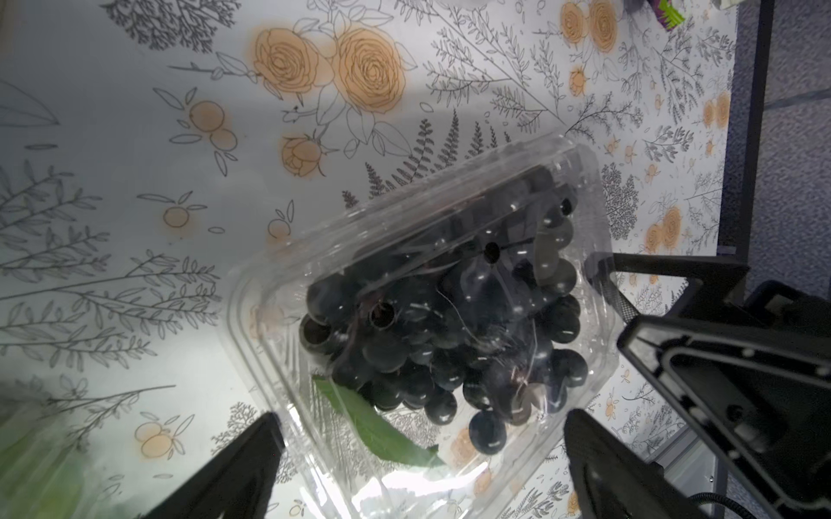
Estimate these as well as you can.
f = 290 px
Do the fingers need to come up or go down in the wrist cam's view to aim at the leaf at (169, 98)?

Up, in the camera frame.

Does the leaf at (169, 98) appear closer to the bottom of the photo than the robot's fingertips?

No.

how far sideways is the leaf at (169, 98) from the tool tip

Should be 0.101 m to the left.

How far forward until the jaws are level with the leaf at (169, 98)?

0.070 m.

